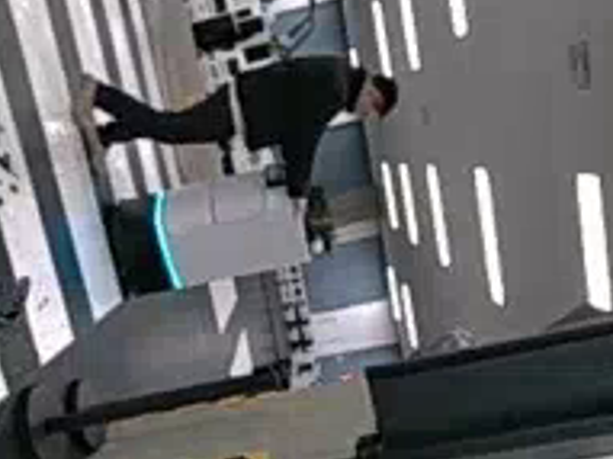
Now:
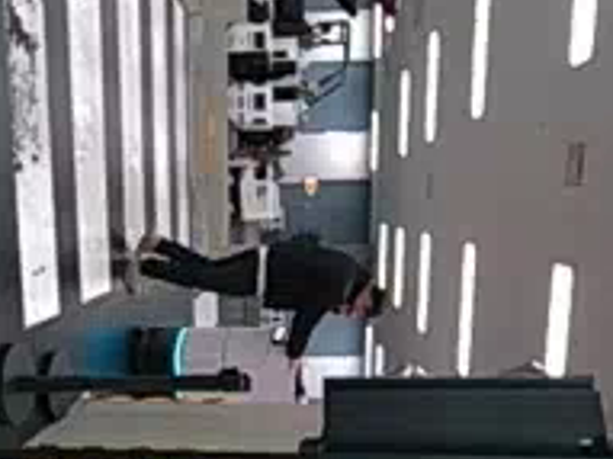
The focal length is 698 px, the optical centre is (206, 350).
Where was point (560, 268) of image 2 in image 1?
[584, 178]
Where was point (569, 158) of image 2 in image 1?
[572, 62]
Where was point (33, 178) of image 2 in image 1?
[17, 209]
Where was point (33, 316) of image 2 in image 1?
[47, 352]
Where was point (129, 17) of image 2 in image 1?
[82, 14]
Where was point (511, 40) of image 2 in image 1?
out of view
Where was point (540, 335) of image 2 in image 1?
[575, 251]
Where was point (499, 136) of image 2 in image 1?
[489, 49]
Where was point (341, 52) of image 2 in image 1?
out of view
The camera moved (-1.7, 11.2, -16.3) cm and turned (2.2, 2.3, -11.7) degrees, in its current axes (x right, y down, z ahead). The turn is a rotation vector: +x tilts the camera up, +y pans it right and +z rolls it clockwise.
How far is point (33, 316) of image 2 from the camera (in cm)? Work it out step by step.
Same point in image 1: (47, 352)
Lens distortion: small
Corrected for the turn = (47, 352) rotated by (-2.2, -2.3, 11.7) degrees = (18, 343)
Disparity in y = 343 - 316 = 27 px
Pixels from centre = 343 - 350 = -7 px
Depth = (focal length * move down - pixels from centre * move ahead) / disparity = (698 * 11.2 - (-7) * (-16.3)) / 27 = (7817.6 - 114.1) / 27 = 7703.5 / 27 = 285.3 cm
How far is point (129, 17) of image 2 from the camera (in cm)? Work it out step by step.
Same point in image 1: (82, 14)
Lens distortion: small
Corrected for the turn = (82, 14) rotated by (-2.2, -2.3, 11.7) degrees = (123, 24)
Disparity in y = 24 - 17 = 7 px, too small to triangulate
Estimated depth ≈ 424.0 cm
